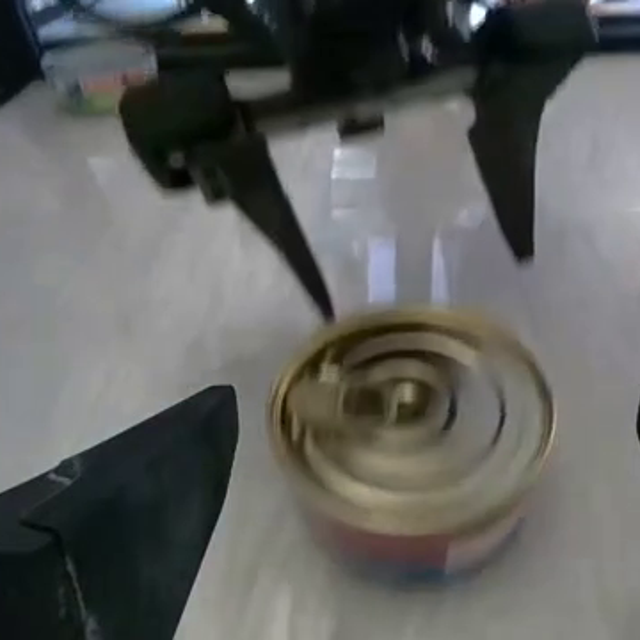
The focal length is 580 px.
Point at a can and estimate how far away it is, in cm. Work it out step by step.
Position in the image: (413, 402)
Endpoints: (272, 445), (552, 445)
Size in pixels = 552 − 272 = 280 px
Real size ≈ 7.6 cm
Distance = focal length × real size ÷ size in pixels = 580 × 7.6 ÷ 280 = 15.7 cm
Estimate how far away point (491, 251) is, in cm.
30.4
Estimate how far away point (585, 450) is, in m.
0.21
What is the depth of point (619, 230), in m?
0.32
